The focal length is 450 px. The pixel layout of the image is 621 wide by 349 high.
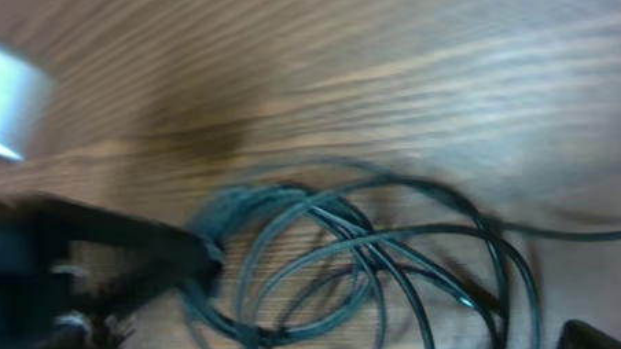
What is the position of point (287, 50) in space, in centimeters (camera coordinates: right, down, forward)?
(-1.4, -7.8, 28.2)

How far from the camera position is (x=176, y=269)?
0.21 metres

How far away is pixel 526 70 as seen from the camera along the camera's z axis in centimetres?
22.1

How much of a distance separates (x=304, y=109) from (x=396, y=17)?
77mm

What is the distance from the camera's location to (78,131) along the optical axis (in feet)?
1.22

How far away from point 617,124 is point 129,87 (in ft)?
1.04

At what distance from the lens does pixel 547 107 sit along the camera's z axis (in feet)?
0.71

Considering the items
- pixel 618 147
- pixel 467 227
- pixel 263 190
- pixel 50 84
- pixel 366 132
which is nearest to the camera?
pixel 618 147

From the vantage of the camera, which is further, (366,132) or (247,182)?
(247,182)

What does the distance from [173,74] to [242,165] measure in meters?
0.09

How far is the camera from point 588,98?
0.686 ft

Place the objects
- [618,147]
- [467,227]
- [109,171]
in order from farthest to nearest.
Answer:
[109,171], [467,227], [618,147]

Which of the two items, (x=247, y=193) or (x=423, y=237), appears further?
(x=247, y=193)

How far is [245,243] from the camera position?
0.31 m

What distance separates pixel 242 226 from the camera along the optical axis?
0.31 meters

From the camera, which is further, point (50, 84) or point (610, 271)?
point (50, 84)

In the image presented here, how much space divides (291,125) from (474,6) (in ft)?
0.41

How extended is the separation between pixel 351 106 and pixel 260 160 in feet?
0.23

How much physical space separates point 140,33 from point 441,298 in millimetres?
277

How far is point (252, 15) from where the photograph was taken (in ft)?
0.96

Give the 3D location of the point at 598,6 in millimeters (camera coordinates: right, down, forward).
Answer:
(139, -81, 205)

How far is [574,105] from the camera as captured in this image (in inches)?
8.35

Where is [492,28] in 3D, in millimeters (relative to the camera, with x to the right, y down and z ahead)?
(96, -77, 227)
